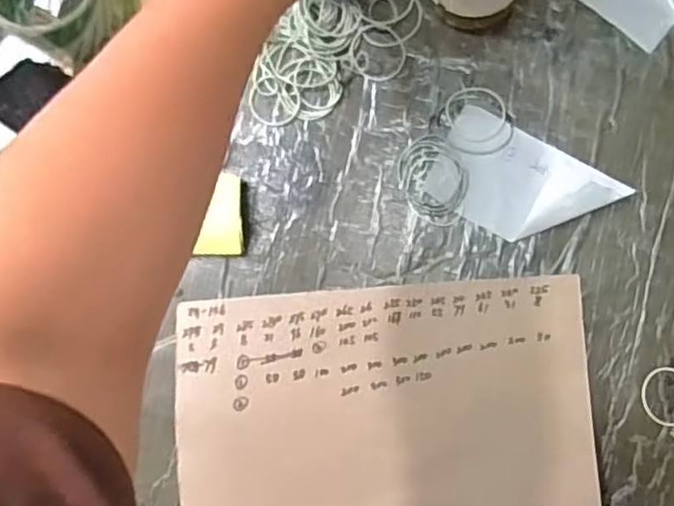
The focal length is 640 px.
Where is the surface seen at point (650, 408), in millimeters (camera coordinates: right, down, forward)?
(247, 123, 462)

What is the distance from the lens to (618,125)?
483mm

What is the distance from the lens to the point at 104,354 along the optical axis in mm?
280

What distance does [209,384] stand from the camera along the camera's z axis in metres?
0.516

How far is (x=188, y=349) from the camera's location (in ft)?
1.721

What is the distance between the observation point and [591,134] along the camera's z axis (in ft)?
1.599

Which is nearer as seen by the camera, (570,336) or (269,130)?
(570,336)

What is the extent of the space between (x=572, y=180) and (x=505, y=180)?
58 mm

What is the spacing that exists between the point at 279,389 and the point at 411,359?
0.103m

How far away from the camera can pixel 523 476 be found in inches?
18.45

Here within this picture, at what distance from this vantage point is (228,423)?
1.682 ft

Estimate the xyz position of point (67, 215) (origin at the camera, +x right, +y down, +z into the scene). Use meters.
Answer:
(-0.102, -0.015, 0.277)

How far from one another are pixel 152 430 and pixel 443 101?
0.343 meters

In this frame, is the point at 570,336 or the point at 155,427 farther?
the point at 155,427

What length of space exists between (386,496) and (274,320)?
162 millimetres

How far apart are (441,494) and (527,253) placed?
0.652 ft

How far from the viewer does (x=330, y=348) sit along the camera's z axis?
19.98 inches

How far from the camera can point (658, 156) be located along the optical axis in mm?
475

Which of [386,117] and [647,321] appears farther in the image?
[386,117]

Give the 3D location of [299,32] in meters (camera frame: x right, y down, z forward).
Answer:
(-0.025, -0.175, 0.522)

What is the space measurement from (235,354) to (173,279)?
207 mm
